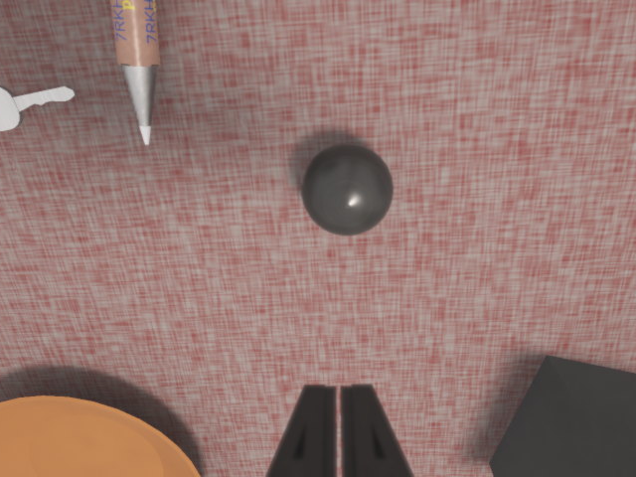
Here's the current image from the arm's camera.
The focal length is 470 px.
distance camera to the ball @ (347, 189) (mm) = 182
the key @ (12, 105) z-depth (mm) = 210
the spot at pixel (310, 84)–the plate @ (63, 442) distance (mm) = 267
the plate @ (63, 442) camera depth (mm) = 296
